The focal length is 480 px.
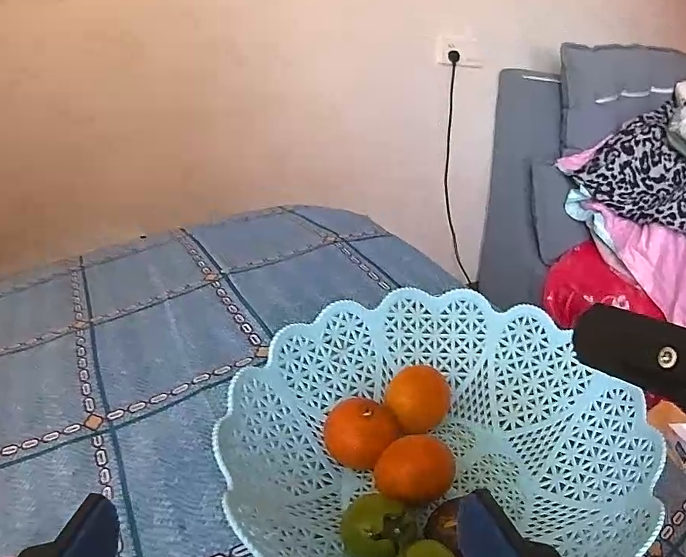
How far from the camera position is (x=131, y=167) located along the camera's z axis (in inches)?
40.63

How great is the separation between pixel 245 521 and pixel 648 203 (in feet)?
4.522

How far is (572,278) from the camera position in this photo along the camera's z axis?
131.7 centimetres

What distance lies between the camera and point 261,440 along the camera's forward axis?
0.221 m

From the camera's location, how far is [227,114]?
3.587 ft

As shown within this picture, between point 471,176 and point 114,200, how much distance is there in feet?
3.601

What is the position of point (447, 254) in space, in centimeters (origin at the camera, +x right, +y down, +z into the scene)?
(36.8, -8.9, 164.1)

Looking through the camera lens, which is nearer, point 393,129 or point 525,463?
point 525,463

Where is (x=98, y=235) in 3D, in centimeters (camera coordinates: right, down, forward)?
(-59.1, -12.5, 105.3)

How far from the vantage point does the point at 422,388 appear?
0.825ft

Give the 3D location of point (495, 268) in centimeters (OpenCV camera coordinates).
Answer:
(54.6, -4.9, 165.2)

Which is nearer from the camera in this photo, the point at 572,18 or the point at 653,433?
the point at 653,433

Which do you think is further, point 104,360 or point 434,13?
point 434,13

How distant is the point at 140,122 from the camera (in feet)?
3.274

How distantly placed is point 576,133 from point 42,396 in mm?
1568

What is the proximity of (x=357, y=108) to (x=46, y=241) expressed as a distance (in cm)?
87.3

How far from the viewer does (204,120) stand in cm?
107.1

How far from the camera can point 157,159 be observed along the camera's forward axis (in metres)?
1.054

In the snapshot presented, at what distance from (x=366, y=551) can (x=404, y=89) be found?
4.285ft

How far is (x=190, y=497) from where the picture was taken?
0.222m

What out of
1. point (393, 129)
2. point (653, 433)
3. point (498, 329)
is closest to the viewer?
point (653, 433)

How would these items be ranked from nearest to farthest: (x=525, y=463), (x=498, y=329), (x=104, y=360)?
(x=525, y=463) → (x=498, y=329) → (x=104, y=360)

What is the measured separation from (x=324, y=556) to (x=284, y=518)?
2.5cm
